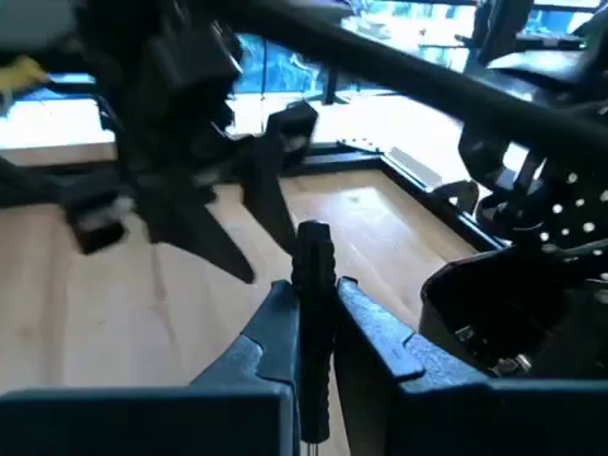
[INFO] sensor-to-spot at (x=437, y=219) distance: 55.8cm
[INFO] estimated 3D distance, the spot at (x=302, y=176) to the spot at (x=459, y=215): 22.7cm
[INFO] the spot at (x=430, y=209) depth estimate: 57.7cm
[INFO] nearer the camera, the spot at (x=43, y=246) or the spot at (x=224, y=337): The spot at (x=224, y=337)
[INFO] depth difference (the spot at (x=459, y=215) farther than the spot at (x=72, y=50)): 32.4cm
